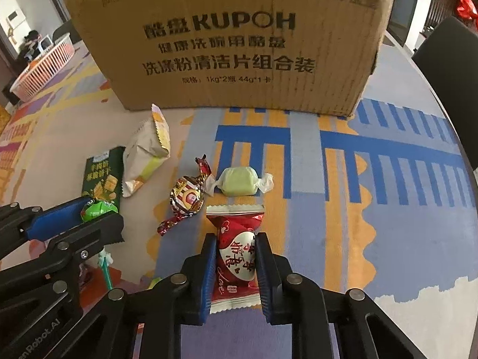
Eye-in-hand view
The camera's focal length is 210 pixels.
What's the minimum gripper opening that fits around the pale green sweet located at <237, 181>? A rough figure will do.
The estimated width of the pale green sweet located at <237, 181> is 1 inch.

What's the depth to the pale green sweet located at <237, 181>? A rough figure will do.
Measured from the camera, the pale green sweet located at <237, 181> is 6 inches away.

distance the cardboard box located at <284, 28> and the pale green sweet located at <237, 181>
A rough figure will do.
The direct distance between the cardboard box located at <284, 28> and the pale green sweet located at <237, 181> works out to 4 inches.

